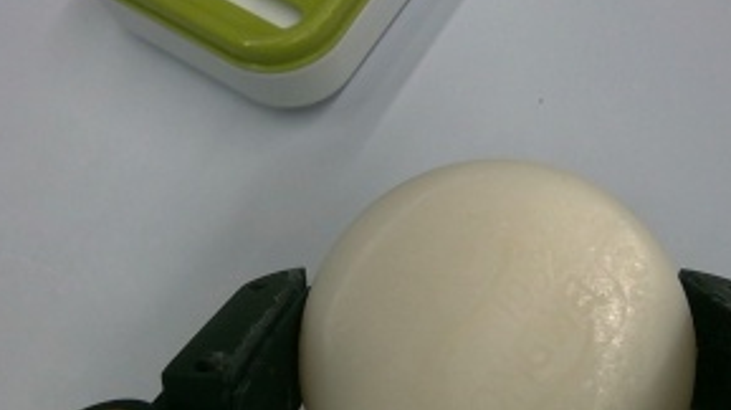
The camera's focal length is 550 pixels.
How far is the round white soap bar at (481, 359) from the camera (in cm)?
8.4
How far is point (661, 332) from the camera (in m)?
0.08
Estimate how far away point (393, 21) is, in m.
0.19
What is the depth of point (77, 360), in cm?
16.1
